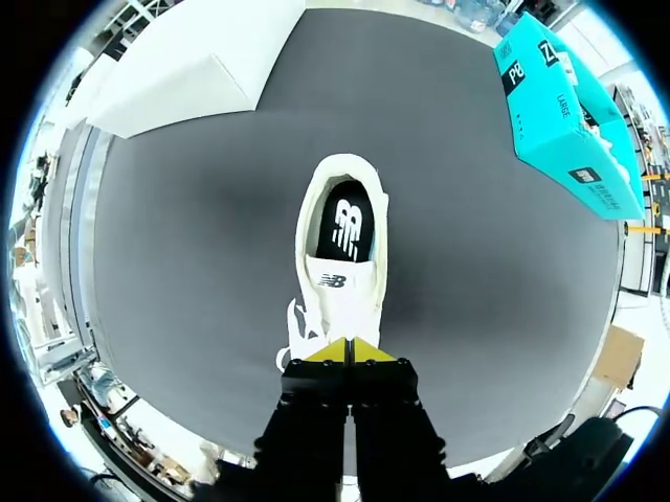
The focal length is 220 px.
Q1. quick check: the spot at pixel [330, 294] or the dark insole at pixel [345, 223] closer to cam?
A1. spot at pixel [330, 294]

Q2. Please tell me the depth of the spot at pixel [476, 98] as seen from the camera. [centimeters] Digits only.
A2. 24.3

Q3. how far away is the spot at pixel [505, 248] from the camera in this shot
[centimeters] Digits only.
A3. 26.5

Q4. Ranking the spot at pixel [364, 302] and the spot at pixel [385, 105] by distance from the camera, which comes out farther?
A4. spot at pixel [385, 105]

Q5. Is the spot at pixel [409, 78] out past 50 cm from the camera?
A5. No

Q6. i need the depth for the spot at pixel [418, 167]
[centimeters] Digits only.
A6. 25.4

